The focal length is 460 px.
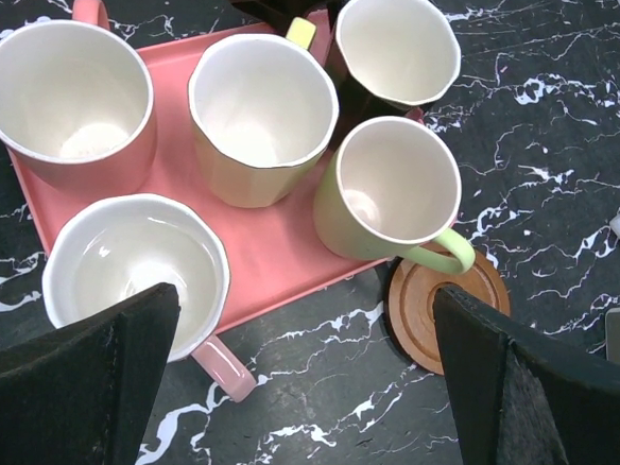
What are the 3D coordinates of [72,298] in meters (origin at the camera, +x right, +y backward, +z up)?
(-0.111, -0.217, -0.031)

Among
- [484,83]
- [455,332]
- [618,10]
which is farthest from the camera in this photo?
[618,10]

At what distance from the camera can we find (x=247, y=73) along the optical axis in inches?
10.66

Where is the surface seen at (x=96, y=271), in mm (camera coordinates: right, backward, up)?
(-106, -232, -19)

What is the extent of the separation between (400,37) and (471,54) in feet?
0.599

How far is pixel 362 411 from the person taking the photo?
0.340m

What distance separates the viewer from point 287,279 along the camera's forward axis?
13.74 inches

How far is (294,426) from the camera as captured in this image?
327 millimetres

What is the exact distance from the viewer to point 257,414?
1.060 feet

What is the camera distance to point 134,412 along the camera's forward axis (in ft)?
0.384

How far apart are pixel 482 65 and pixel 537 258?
19.5 cm

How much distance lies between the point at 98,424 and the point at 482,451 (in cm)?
8.6

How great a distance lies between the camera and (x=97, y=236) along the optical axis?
22.8 centimetres

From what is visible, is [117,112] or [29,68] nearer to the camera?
[29,68]

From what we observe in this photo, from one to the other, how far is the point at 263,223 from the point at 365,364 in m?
0.133

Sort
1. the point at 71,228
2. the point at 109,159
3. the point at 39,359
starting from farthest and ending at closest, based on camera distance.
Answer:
the point at 109,159
the point at 71,228
the point at 39,359

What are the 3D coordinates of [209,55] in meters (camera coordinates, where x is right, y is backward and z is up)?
(-0.054, -0.252, 0.096)

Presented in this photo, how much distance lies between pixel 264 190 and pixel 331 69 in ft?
0.280

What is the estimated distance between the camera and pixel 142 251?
243 millimetres

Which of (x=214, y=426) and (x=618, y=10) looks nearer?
(x=214, y=426)

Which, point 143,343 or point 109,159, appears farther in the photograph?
point 109,159

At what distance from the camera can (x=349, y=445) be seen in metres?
0.332
